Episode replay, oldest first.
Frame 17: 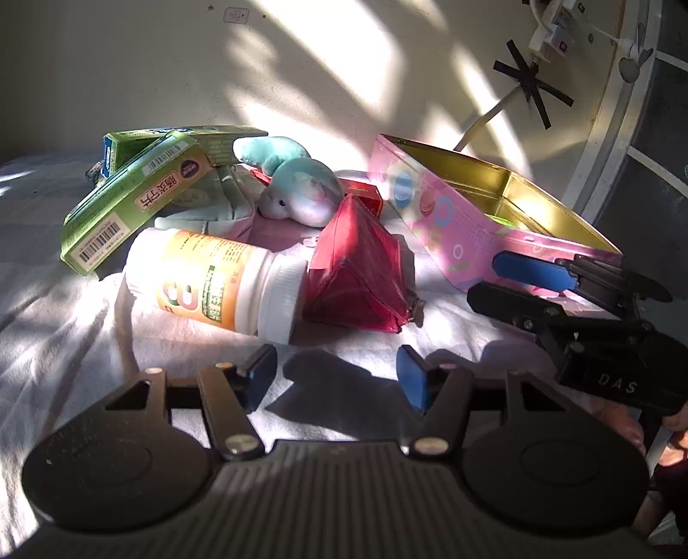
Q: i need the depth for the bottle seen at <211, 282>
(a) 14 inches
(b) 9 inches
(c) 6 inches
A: c
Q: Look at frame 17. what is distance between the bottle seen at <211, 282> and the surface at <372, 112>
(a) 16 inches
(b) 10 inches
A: a
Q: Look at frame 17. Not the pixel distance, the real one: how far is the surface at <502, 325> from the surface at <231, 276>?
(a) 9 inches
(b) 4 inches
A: a
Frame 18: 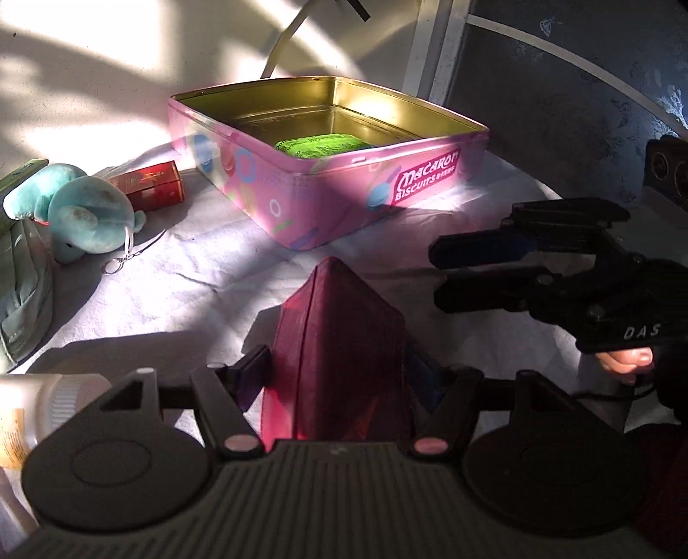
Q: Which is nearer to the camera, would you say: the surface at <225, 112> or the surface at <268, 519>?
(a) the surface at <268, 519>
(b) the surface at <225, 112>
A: a
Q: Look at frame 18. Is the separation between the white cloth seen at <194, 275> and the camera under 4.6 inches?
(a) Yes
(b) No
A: b
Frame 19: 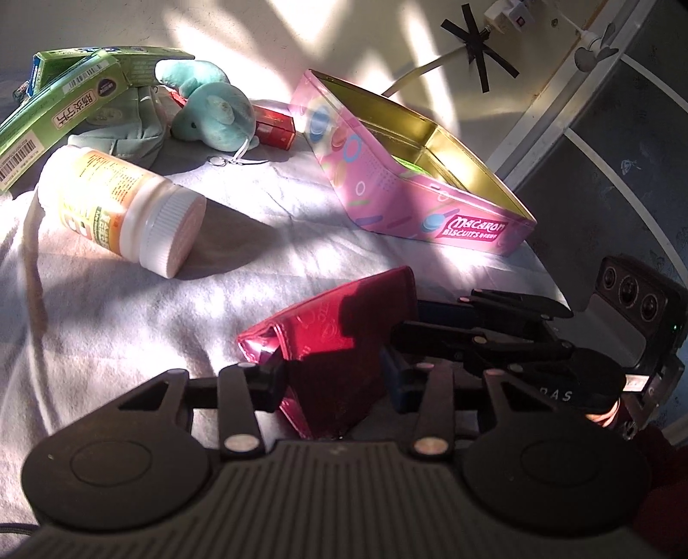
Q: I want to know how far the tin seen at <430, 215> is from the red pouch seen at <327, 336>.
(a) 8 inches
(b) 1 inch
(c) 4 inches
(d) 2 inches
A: a
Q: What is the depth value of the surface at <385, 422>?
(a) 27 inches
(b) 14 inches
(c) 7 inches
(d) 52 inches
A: c
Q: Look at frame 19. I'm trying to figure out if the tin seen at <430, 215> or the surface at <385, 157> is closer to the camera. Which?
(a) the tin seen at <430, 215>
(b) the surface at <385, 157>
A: b
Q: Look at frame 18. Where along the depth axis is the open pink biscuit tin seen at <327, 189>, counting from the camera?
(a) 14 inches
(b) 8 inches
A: b
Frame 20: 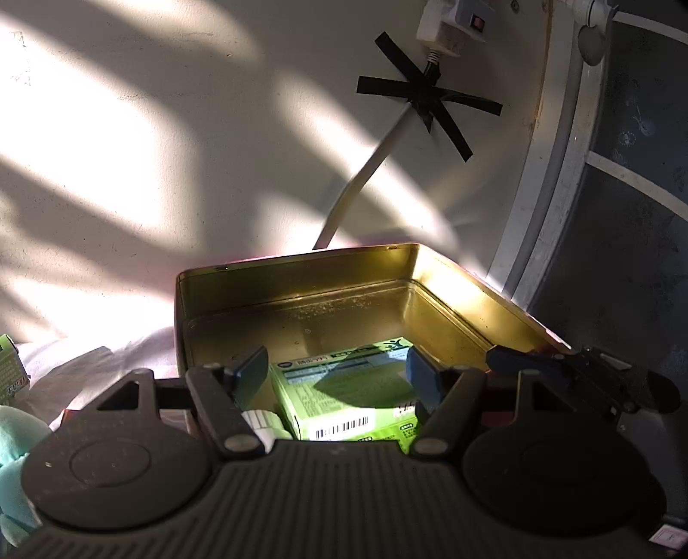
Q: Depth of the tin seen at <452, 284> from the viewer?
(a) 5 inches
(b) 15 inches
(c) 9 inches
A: b
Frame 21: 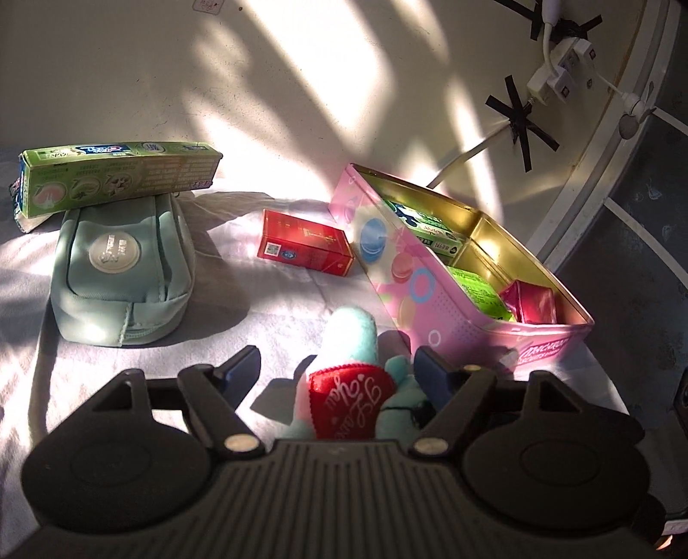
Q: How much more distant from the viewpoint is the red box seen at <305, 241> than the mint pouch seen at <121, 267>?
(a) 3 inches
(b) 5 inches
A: b
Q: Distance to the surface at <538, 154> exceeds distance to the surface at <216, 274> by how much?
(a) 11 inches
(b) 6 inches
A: a
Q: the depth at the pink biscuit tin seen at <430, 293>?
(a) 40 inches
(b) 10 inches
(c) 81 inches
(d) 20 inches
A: b
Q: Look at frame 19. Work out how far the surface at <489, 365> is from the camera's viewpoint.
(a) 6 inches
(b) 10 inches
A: a
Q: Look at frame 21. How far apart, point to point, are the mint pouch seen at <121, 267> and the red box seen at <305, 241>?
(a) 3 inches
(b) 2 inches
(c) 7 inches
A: c
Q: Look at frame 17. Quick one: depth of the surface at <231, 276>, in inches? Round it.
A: 6 inches.
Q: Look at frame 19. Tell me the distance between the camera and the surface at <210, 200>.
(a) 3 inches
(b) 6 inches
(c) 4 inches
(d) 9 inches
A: d
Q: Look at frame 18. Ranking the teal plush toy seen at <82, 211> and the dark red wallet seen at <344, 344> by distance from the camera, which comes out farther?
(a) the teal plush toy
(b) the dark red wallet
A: a
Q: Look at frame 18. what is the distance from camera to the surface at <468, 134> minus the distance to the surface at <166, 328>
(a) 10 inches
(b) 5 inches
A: b
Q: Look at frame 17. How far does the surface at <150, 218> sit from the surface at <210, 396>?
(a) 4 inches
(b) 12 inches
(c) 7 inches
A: c
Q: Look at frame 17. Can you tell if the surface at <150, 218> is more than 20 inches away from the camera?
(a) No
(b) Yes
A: a
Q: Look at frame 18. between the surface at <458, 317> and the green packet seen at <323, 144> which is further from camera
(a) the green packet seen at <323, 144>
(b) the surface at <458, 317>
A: a
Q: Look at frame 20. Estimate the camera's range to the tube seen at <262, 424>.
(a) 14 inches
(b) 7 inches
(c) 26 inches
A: b
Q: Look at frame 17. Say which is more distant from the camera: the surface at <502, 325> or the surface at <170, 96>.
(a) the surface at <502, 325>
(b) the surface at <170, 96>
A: b
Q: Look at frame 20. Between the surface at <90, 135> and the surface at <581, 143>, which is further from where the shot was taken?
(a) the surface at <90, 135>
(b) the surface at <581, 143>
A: b
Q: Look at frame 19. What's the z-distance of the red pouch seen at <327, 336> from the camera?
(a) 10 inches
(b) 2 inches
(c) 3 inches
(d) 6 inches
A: d
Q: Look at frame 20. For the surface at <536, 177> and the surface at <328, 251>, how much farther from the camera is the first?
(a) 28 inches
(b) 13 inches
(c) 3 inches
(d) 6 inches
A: c
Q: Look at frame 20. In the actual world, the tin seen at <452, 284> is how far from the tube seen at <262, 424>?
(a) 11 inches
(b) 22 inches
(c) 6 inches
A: a
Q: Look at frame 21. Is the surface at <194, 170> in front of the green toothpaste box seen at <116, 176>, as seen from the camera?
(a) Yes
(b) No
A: b
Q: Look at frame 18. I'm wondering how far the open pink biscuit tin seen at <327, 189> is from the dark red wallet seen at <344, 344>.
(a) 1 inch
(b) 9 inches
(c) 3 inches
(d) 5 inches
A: d
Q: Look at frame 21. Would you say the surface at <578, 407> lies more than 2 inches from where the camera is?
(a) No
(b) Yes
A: b
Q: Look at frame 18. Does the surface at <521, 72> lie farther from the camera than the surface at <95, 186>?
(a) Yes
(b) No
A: a
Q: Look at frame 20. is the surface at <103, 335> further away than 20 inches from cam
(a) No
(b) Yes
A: a
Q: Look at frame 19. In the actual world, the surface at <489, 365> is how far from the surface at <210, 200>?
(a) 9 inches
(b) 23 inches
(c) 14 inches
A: a
